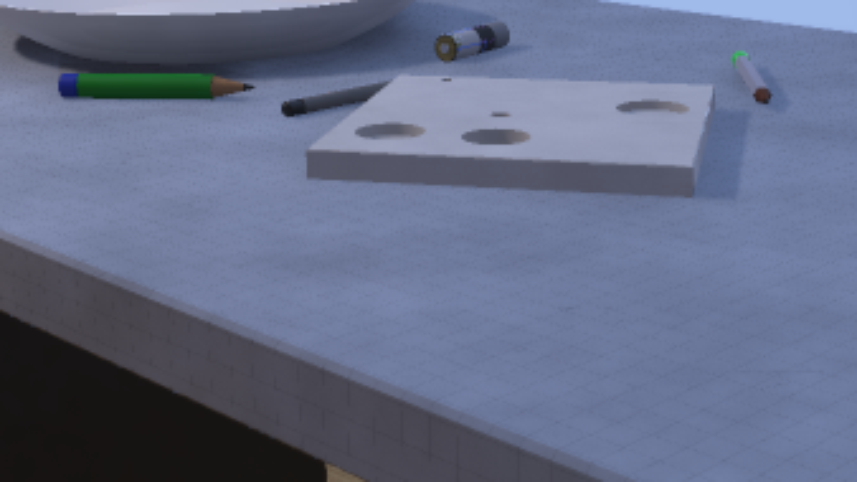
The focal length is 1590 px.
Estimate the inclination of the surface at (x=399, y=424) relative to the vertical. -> ~0 degrees
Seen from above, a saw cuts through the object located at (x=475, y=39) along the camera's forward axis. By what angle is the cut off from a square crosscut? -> ~54 degrees
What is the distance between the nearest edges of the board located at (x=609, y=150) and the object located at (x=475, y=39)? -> ~9.0 cm
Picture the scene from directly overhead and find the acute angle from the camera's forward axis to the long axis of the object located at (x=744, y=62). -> ~4 degrees
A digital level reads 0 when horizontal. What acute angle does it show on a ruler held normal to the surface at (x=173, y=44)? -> ~57 degrees
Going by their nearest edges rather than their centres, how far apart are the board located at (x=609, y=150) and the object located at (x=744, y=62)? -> ~2.0 cm
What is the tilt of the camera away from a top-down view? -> ~73 degrees
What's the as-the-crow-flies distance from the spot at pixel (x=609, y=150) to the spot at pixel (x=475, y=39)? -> ~25.2 cm
